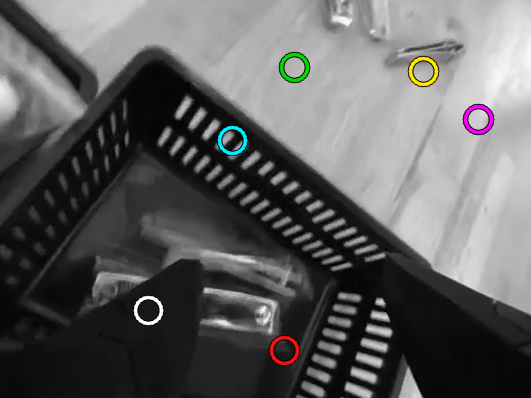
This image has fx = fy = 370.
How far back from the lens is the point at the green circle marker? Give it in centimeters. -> Around 22.9 cm.
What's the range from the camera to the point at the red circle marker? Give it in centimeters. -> I'd estimate 18.5 cm.
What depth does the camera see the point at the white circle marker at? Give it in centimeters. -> Around 6.9 cm.
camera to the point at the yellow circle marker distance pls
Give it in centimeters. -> About 28.8 cm.
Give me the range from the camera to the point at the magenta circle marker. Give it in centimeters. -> Close to 30.9 cm.
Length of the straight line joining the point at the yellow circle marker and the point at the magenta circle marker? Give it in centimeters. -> They're about 6.7 cm apart.
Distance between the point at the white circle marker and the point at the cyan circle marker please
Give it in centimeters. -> Best guess: 9.0 cm.
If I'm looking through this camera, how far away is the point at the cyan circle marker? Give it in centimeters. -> 14.6 cm from the camera.
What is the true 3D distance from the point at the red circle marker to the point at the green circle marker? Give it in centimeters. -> It comes to 16.3 cm.
